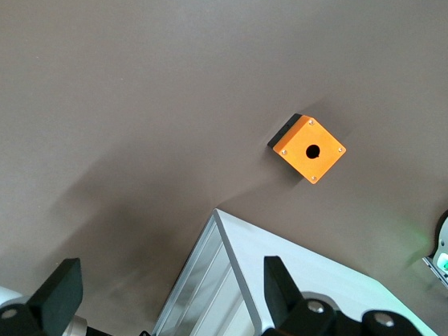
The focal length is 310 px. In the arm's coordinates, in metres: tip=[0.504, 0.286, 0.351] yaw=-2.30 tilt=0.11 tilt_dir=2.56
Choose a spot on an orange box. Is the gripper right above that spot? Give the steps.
Orange box: pixel (309, 149)
Spot straight below the gripper: (180, 138)
Offset right in the picture: about 0.194 m
Offset up in the picture: about -0.009 m
Picture right, in the arm's axes = (cos(yaw), sin(yaw)) = (cos(-2.30), sin(-2.30)) = (-0.666, -0.746)
Picture up, in the arm's axes = (-sin(yaw), cos(yaw)) = (0.746, -0.666)
Move = offset right * picture right + offset up * picture up = 0.194 * (-0.666, -0.746) + (-0.009) * (0.746, -0.666) = (-0.136, -0.139) m
New position = tip + move = (0.504, 0.286) + (-0.136, -0.139) = (0.368, 0.147) m
Distance to move = sqrt((-0.136)^2 + (-0.139)^2) = 0.194 m
Lined up (within 0.02 m)? 0.194 >= 0.02, so no
